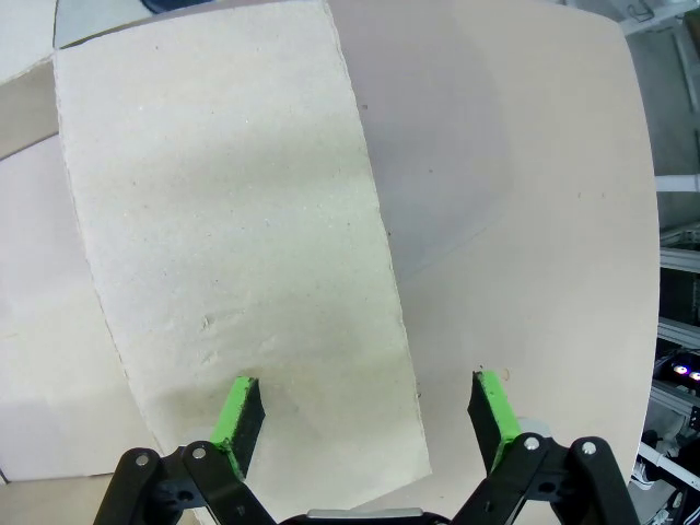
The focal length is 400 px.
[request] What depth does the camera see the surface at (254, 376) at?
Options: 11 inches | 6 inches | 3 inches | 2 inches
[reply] 6 inches
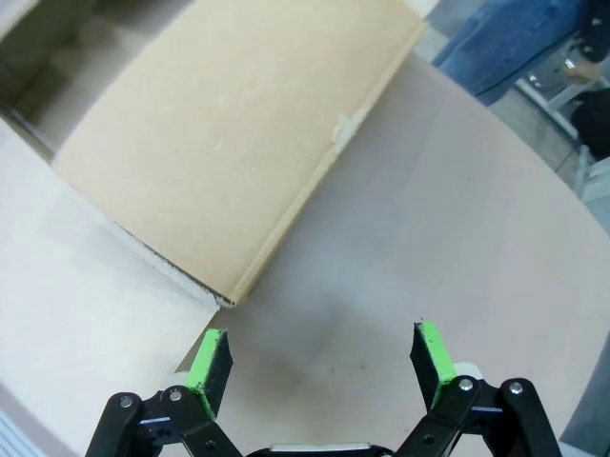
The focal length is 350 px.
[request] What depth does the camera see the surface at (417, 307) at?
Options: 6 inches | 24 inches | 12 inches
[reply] 12 inches
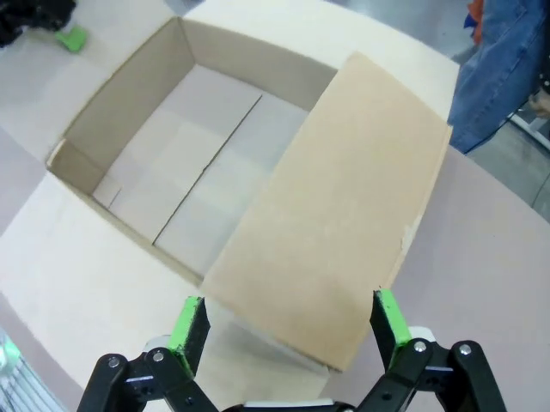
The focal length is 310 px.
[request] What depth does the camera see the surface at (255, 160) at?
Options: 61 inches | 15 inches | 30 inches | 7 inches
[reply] 15 inches
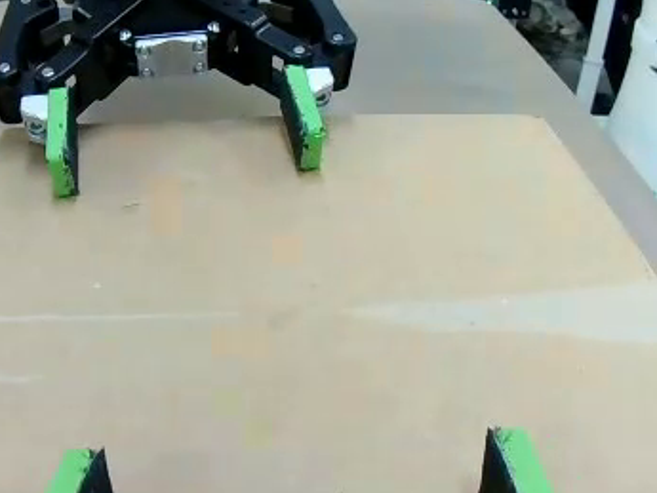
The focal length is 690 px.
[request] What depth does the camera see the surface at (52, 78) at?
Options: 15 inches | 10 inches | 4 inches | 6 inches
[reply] 10 inches
